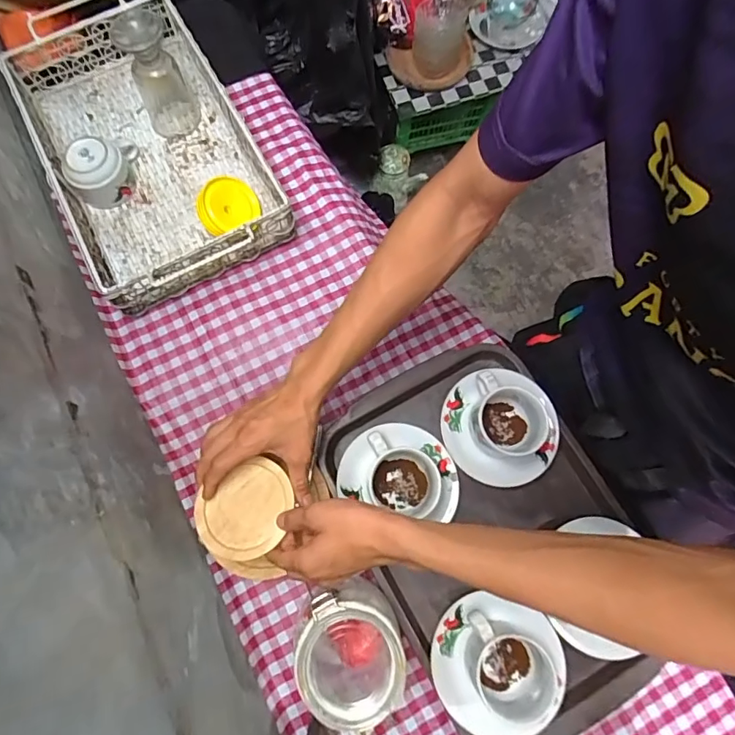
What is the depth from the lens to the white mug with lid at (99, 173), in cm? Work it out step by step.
Edge pixels: (61, 173), (134, 173)
True span across the line of sight ≈ 9.9 cm
Span in pixels = 134 − 61 = 73 px
Focal length ≈ 480 px
Distance from the camera = focal length × true span ÷ span in pixels = 480 × 9.9 ÷ 73 = 65.1 cm
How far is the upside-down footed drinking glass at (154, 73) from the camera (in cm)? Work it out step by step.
Edge pixels: (128, 9), (185, 136)
True span across the line of sight ≈ 18.5 cm
Span in pixels = √((185 − 128)² + (136 − 9)²) = 139 px
Distance from the camera = focal length × true span ÷ span in pixels = 480 × 18.5 ÷ 139 = 63.9 cm
